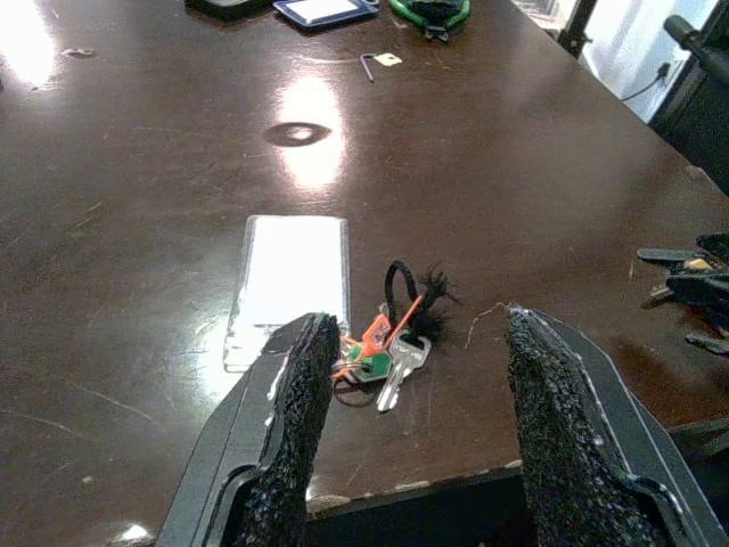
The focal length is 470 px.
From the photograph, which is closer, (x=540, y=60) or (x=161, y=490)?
(x=161, y=490)

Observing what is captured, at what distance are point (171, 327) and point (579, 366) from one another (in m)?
0.20

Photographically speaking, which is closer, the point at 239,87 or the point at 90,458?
the point at 90,458

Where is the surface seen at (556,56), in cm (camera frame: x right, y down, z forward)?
(20.2, -23.3, 49.5)

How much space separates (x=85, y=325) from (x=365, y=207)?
0.561 feet

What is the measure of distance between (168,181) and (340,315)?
159mm

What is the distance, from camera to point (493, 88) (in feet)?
1.44

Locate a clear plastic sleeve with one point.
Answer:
(287, 279)

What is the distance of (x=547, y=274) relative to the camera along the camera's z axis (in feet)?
0.91

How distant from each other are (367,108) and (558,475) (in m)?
0.36

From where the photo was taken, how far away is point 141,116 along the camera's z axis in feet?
1.19

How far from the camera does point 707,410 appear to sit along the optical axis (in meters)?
0.22

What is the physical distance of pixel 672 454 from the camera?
2.62 inches

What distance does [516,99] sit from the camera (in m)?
0.42

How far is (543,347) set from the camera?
0.09 metres

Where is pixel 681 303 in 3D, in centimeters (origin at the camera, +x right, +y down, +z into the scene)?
(18.1, 1.5, 26.8)

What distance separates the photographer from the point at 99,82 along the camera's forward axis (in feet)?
1.30

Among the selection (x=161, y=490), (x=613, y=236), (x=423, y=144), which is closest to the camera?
(x=161, y=490)
